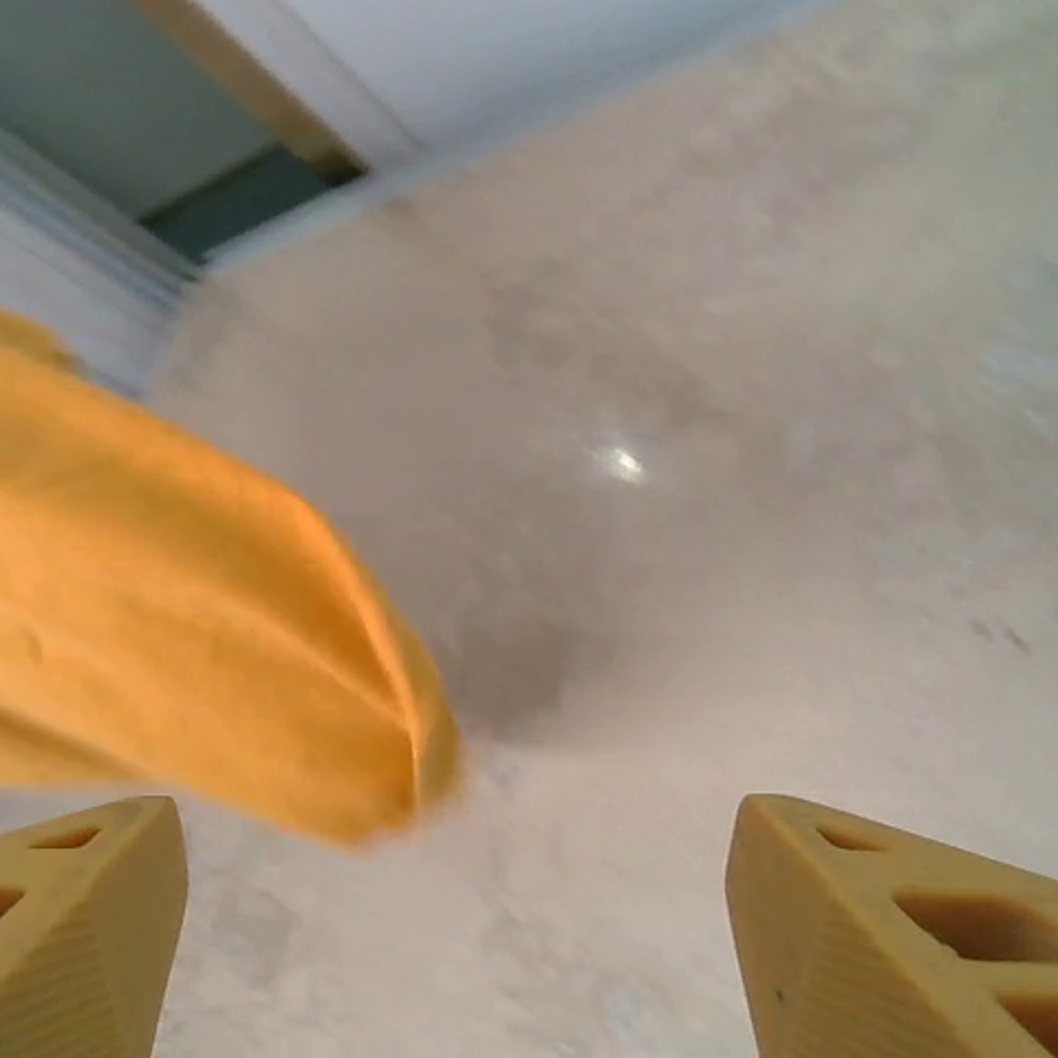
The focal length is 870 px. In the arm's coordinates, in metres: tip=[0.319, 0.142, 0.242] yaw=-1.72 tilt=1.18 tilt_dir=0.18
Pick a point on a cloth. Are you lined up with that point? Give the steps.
Cloth: pixel (18, 583)
Going straight down, the gripper lands at: (974, 1005)
Error right in the picture ≈ -0.155 m
Error up in the picture ≈ 0.091 m
Picture right, in the arm's axes = (cos(yaw), sin(yaw)) = (cos(-1.72), sin(-1.72)) = (-0.149, -0.989)
Picture up, in the arm's axes = (-sin(yaw), cos(yaw)) = (0.989, -0.149)
Move = error right × picture right + error up × picture up = -0.155 × (-0.149, -0.989) + 0.091 × (0.989, -0.149) = (0.113, 0.140) m
Goal = tip + move = (0.319, 0.142) + (0.113, 0.140) = (0.432, 0.282) m
Length of the move = √(0.113² + 0.140²) = 0.180 m
Lined up (within 0.02 m)? 0.180 ≥ 0.02, so no
